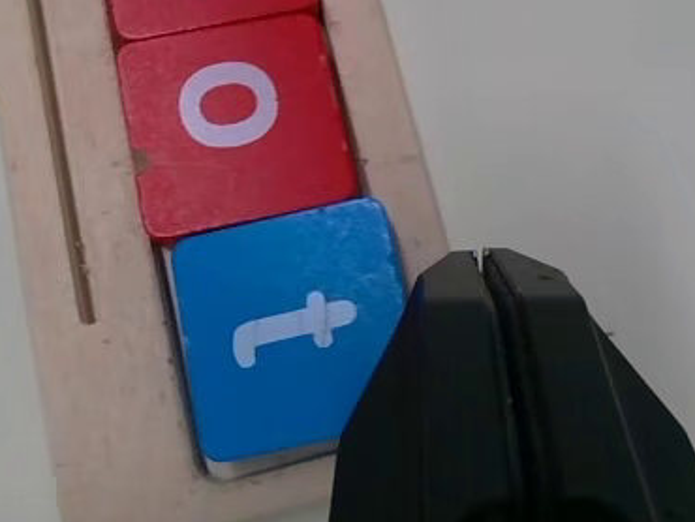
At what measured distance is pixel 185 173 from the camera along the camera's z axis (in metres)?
0.110

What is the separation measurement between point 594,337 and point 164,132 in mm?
69

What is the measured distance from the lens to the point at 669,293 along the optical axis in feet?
0.416

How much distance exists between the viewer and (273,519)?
4.70 inches

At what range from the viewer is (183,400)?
4.21 inches

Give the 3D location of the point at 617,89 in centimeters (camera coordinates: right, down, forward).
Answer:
(5.1, -3.2, 13.4)

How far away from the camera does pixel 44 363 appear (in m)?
0.110

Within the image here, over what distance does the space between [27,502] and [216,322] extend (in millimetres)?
48

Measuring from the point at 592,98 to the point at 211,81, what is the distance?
6.9 cm

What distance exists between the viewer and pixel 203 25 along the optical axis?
115 millimetres

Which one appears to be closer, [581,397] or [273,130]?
[581,397]

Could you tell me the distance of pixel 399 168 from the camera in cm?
11.4

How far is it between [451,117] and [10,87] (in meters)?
0.073

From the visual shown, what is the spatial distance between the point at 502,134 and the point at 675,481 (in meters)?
0.082

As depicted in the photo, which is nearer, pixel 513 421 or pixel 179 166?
pixel 513 421

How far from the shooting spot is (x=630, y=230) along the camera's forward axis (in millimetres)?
129

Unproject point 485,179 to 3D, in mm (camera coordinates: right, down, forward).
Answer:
(25, -15, 131)

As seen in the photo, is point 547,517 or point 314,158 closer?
point 547,517

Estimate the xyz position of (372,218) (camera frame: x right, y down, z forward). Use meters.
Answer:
(0.004, -0.006, 0.106)

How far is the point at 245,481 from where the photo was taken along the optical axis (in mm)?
105
